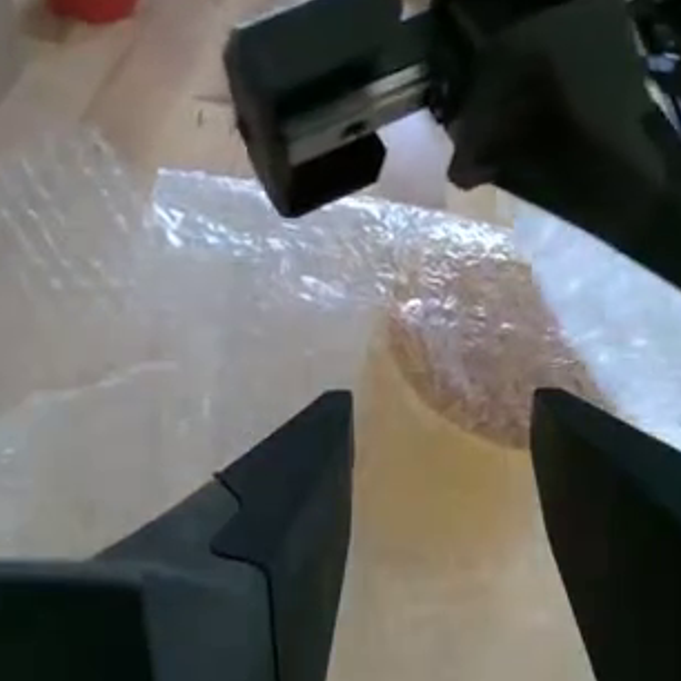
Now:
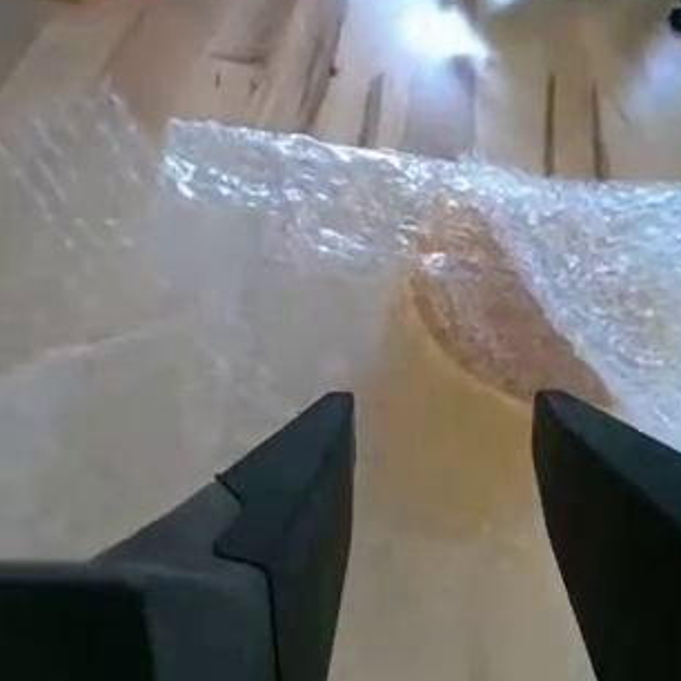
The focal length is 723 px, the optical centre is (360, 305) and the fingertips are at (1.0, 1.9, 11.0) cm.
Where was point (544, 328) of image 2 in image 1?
[514, 371]
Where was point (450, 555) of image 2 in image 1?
[431, 590]
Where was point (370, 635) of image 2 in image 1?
[355, 669]
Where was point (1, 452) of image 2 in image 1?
out of view
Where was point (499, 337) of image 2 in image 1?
[472, 381]
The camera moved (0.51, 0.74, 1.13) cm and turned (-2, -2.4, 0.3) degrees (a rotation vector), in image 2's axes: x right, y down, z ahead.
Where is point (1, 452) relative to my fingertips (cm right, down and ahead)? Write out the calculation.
Match in image 1: out of view, so can't triangulate
Estimated depth ≈ 26.5 cm
Right of the camera ≈ -13.3 cm
Down from the camera ≈ 5.5 cm
From the fingertips = (right, down, depth) - fingertips = (-13.3, 5.5, 26.5) - (1.0, 1.9, 11.0) = (-14.3, 3.6, 15.5) cm
Would closing now pinch that exact spot? no
